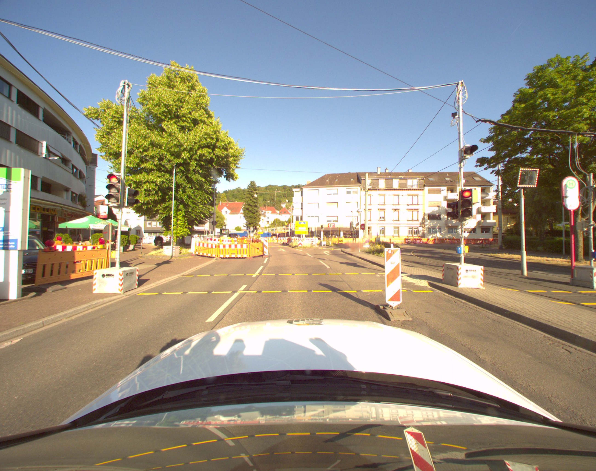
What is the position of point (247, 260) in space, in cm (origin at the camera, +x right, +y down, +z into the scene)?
(-342, 165, 1397)

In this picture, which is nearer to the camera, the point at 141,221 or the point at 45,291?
the point at 45,291

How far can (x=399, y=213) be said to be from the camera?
4719 cm

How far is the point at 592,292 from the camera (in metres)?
6.44

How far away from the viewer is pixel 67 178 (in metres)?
20.7

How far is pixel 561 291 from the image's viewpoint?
6.61 m

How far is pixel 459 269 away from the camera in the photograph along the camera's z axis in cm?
635

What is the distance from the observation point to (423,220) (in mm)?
46773

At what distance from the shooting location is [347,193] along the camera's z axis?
5283cm

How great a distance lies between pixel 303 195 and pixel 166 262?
3971 cm

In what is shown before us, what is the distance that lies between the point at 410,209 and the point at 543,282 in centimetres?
4222

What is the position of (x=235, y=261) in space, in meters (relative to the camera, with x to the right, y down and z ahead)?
(-4.12, 1.66, 13.66)

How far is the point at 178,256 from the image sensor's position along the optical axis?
48.1 feet

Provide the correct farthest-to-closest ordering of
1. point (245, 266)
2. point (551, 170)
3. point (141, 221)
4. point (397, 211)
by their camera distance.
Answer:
1. point (141, 221)
2. point (397, 211)
3. point (551, 170)
4. point (245, 266)

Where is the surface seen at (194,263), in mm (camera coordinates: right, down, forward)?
(-6204, 1649, 12854)

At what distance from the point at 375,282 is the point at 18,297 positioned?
924cm

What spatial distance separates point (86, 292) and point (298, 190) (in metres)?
46.6

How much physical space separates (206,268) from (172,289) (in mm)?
4735

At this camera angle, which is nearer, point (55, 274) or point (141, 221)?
point (55, 274)

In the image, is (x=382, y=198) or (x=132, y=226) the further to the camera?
(x=132, y=226)

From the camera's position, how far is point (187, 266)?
447 inches

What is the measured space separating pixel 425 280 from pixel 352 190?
4283 centimetres

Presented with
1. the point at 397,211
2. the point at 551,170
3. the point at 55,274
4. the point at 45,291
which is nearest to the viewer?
the point at 45,291
